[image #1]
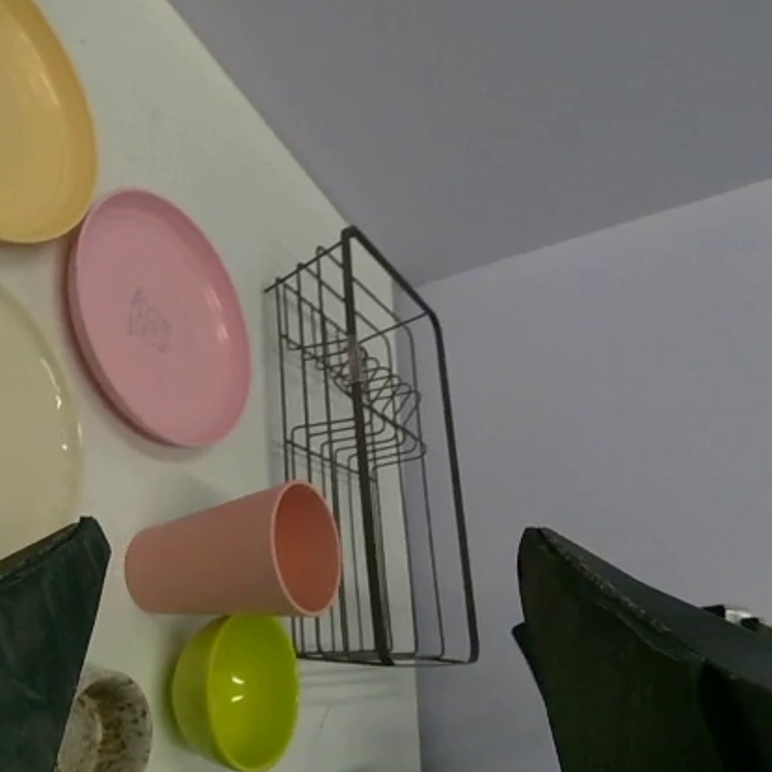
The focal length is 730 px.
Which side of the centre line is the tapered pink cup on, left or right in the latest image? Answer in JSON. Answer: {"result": "left"}
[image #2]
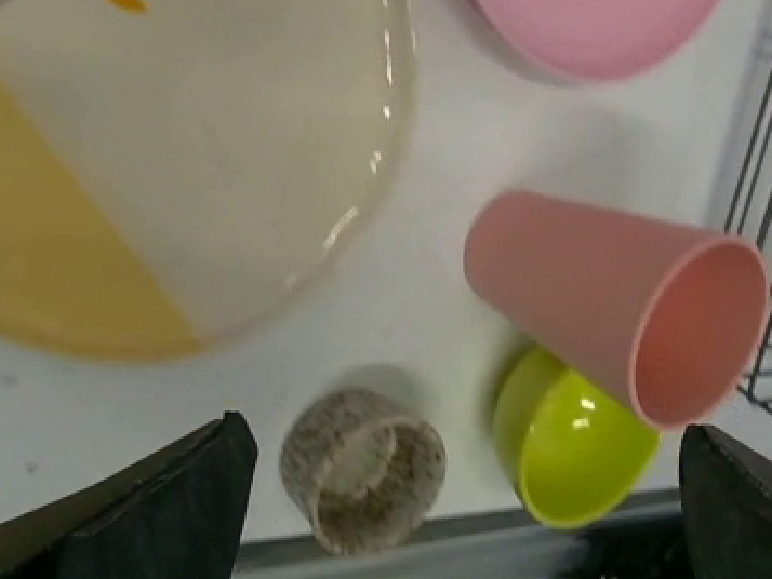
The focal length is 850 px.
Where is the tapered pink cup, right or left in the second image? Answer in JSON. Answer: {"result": "right"}
